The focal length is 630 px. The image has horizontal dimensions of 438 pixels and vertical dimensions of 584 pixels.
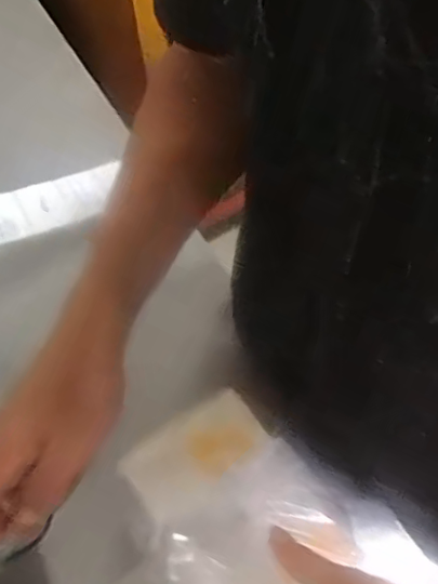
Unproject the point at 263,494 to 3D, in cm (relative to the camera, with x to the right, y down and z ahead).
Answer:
(3.6, 15.6, 48.7)

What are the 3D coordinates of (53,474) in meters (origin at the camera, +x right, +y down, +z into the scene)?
(-0.087, 0.097, 0.349)

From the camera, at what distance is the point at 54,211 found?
68.1cm

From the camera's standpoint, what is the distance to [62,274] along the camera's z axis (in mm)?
823

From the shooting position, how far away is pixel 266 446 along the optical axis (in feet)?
1.688

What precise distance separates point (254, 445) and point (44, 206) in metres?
0.344

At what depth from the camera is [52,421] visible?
35.1 cm

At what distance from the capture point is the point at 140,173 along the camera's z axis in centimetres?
41.4

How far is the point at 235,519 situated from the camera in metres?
0.471

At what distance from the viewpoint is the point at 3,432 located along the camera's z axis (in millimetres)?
362

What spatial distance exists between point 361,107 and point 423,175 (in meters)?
0.060

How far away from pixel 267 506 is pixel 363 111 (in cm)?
29.7

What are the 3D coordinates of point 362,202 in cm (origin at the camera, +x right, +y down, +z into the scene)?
(9.8, -6.0, 41.9)

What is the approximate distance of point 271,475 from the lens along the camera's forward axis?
0.499 metres

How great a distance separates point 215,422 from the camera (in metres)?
0.528

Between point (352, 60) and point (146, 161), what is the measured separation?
14.8cm
